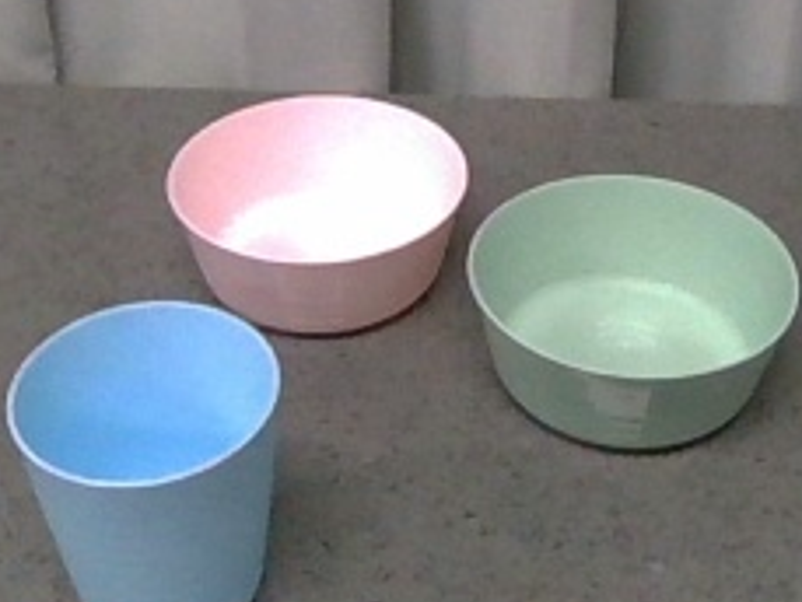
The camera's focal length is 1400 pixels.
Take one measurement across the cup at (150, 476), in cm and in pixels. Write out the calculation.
Real size ≈ 6.6 cm
Endpoints: (29, 476), (271, 476)
Apparent size = 271 − 29 = 242 px
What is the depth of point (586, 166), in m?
0.658
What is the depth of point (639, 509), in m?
0.467
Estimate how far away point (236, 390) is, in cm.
43.0
